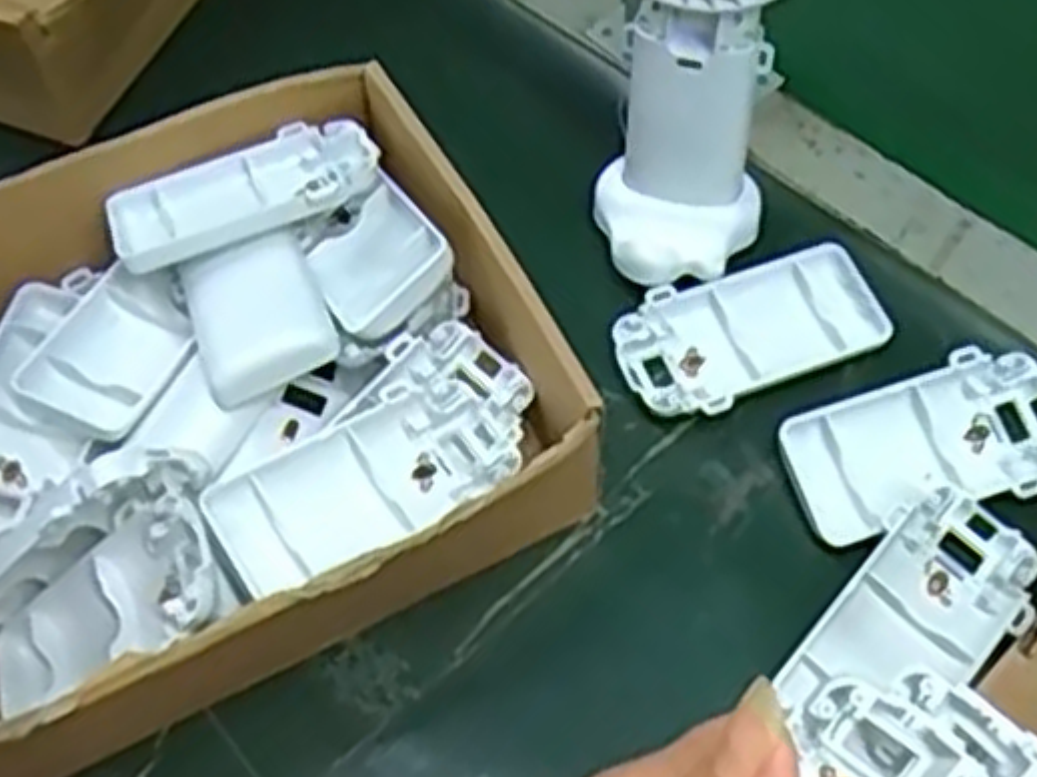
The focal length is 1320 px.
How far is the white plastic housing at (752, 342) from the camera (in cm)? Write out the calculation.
Edge pixels: (622, 376), (863, 277)
Actual span ≈ 9.5 cm
Span in pixels = √((863 − 622)² + (376 − 277)²) = 261 px
Depth = focal length × actual span ÷ span in pixels = 1320 × 9.5 ÷ 261 = 48.0 cm
